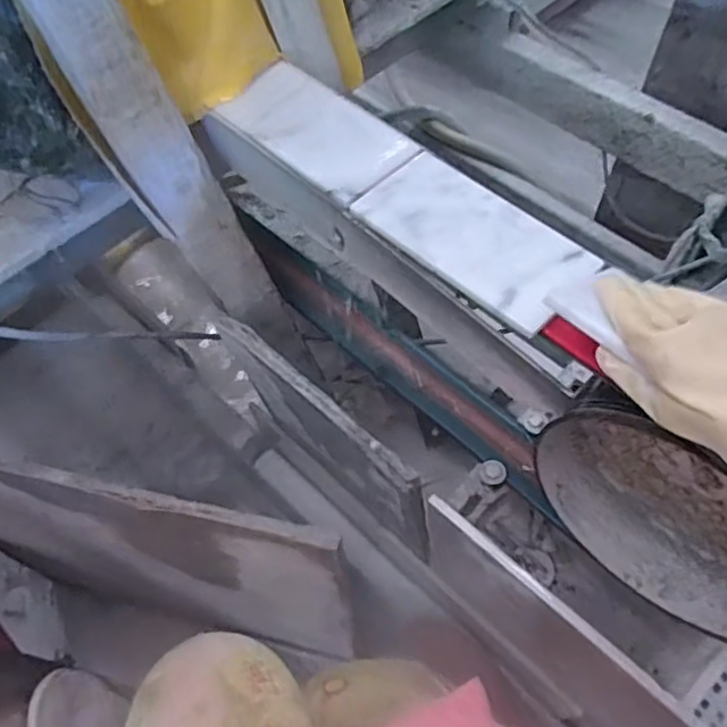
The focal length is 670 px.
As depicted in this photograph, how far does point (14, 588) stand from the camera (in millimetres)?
1200

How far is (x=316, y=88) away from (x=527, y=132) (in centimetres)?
130.2

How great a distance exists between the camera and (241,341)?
740 millimetres

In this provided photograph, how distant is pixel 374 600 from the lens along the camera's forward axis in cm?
104.9

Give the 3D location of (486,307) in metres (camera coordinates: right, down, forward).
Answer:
(0.099, -0.045, 0.538)

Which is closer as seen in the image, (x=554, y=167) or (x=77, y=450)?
(x=77, y=450)

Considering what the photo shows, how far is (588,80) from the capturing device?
3.715ft

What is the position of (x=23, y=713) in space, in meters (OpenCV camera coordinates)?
(-0.333, 0.343, 0.655)

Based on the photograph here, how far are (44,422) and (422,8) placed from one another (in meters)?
1.07

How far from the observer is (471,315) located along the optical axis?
1.788 feet

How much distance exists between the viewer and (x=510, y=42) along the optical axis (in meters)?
1.20

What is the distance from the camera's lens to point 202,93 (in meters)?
0.68

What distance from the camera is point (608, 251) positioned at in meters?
1.31

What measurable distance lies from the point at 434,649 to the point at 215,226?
27.56 inches

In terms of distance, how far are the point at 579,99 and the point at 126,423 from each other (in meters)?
1.08

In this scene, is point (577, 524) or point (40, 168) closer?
point (40, 168)

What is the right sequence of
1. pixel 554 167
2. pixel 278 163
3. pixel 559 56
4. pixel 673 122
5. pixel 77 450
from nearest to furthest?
pixel 278 163, pixel 673 122, pixel 559 56, pixel 77 450, pixel 554 167

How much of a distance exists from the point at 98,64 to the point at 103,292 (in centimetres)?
79.6

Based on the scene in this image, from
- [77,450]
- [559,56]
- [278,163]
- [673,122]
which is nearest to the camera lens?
[278,163]

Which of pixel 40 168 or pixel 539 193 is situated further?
pixel 539 193

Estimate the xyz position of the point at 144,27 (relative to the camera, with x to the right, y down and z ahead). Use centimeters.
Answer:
(-20.5, -31.4, 62.8)

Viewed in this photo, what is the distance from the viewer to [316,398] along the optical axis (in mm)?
692

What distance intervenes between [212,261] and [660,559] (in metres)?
0.57
